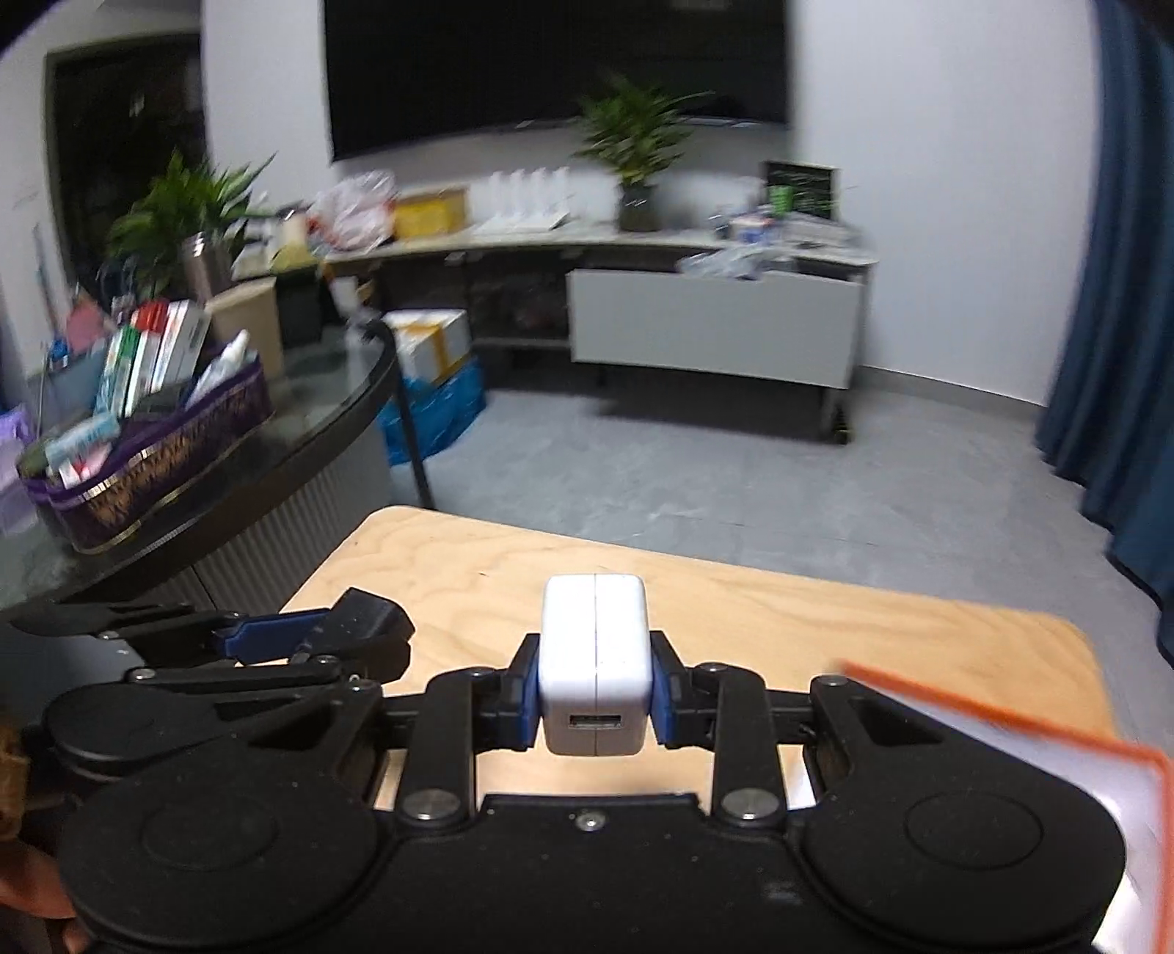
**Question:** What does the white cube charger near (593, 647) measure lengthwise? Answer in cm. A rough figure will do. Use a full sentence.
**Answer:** Along its longest axis, the white cube charger near (593, 647) measures 5 centimeters.

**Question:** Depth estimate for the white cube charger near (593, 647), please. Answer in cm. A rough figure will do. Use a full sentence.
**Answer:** The camera is separated from the white cube charger near (593, 647) by 12 centimeters.

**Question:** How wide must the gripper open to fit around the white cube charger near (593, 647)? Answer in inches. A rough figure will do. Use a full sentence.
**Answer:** Measured across, the white cube charger near (593, 647) comes to 1 inch.

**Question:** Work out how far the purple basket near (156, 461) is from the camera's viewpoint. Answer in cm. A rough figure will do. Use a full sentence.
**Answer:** In camera coordinates, the purple basket near (156, 461) has a depth of 34 centimeters.

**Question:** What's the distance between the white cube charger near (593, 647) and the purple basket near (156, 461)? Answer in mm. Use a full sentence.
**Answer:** Going straight from the white cube charger near (593, 647) to the purple basket near (156, 461) covers 432 millimeters.

